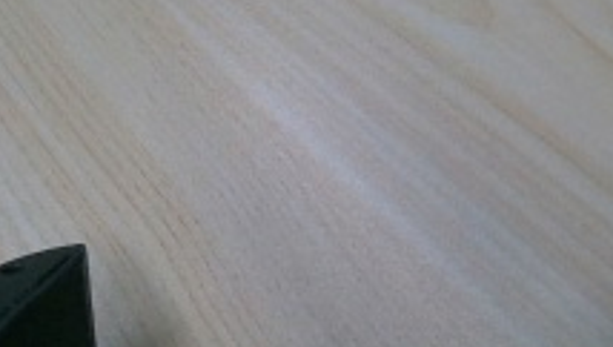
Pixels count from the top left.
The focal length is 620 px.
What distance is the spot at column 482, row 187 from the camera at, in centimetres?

11.4 centimetres

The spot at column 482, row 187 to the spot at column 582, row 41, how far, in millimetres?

44 millimetres

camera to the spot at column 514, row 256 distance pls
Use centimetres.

10.6 centimetres

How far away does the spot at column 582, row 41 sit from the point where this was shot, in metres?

0.132 metres

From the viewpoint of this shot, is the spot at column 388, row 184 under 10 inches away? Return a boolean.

True

